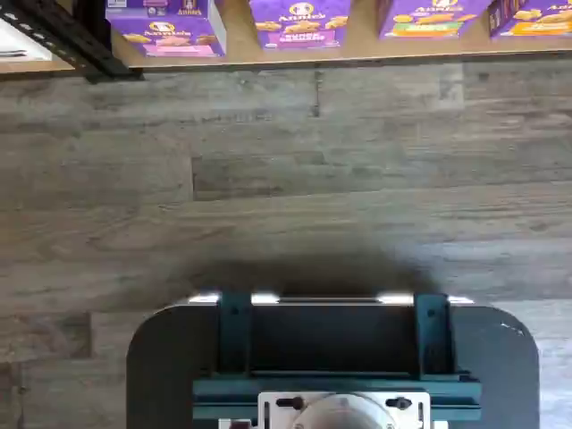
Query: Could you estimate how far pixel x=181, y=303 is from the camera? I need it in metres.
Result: Roughly 0.674 metres from the viewpoint.
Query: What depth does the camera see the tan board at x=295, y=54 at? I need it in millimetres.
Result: About 927 millimetres from the camera.
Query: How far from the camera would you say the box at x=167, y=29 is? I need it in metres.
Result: Around 0.771 metres.
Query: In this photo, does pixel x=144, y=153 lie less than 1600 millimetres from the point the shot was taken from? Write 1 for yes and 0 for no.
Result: 1
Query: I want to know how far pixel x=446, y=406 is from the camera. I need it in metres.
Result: I'd say 0.574 metres.
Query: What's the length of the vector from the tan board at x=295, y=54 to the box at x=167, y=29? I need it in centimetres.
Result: My estimate is 24.1 centimetres.
